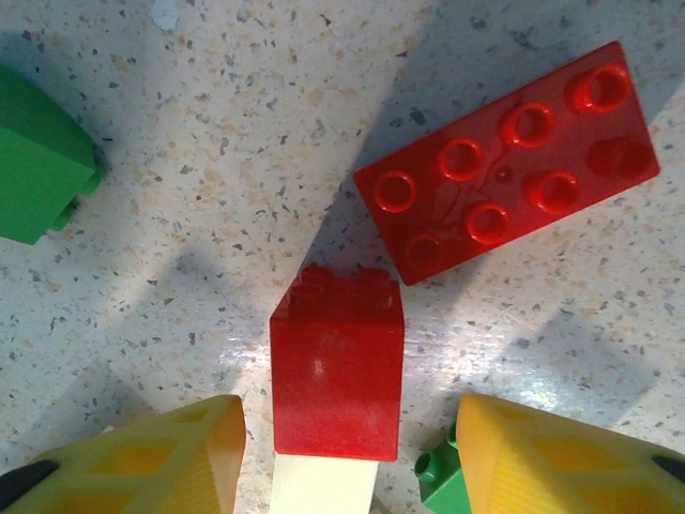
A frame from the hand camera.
Q: in the gripper's frame, how should the end effector translate to align with the green lego at column 48, row 166? Answer in a sentence.
Answer:
Shift it 7.6 cm left and 4.7 cm up.
How much further along its pointing direction must the tool tip go to reach the level of the green lego at column 48, row 166? Tell me briefly.
Answer:
Approx. 3.6 cm.
